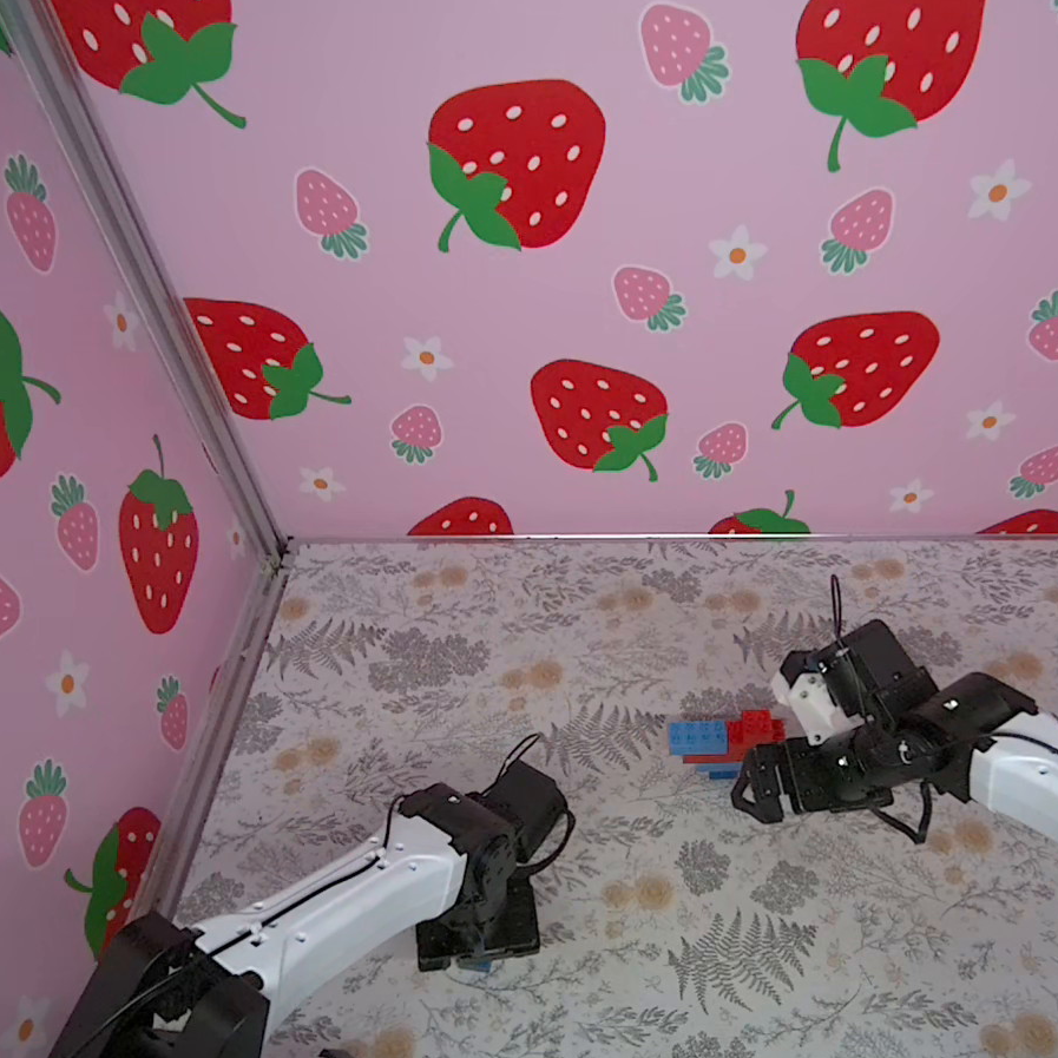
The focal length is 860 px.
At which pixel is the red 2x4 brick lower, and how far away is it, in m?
(759, 729), 0.924 m
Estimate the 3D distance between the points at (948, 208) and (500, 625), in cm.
71.5
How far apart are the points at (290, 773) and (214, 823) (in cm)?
9.5
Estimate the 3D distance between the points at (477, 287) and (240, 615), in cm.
57.7
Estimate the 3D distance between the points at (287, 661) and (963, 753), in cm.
85.1
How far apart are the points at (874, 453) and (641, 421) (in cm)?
32.0
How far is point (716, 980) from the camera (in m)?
0.85
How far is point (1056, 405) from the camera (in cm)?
110.1
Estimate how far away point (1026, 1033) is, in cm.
82.1
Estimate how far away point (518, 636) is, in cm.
112.7
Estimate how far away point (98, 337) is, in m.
0.90
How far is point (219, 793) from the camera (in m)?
0.98
